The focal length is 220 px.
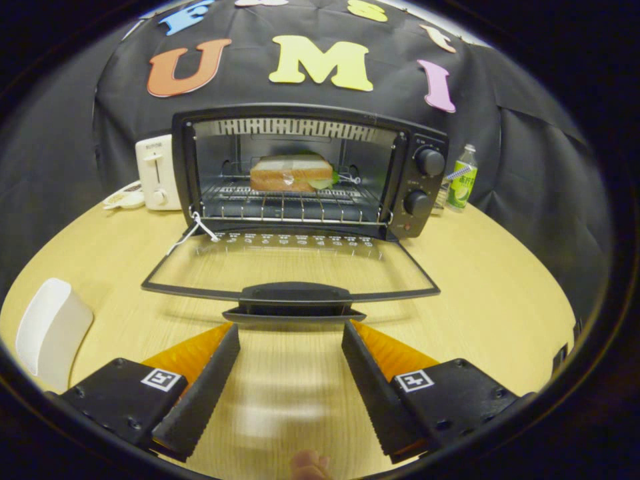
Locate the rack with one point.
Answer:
[288,199]

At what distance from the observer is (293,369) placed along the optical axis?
134mm

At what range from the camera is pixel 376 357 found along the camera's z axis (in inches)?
3.92

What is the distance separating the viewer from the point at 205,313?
0.167 meters

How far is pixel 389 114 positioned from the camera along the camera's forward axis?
0.641m

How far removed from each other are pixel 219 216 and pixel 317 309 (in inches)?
6.94

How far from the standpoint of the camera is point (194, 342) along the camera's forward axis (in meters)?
0.101

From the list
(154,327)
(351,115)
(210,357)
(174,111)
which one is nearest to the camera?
(210,357)

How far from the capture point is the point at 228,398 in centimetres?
10.2

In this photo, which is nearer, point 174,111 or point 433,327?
point 433,327

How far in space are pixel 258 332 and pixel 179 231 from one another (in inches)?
9.10

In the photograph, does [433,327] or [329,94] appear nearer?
[433,327]

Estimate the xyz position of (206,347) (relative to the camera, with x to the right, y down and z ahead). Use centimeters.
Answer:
(-6.4, 7.2, 10.0)

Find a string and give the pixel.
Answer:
(213, 236)

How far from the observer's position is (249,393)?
0.109m

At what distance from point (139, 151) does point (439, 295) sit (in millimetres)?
497

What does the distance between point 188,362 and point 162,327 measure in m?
0.095

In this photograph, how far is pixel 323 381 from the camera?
127 mm

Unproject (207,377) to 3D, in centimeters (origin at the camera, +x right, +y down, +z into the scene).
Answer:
(-5.0, 7.4, 7.2)
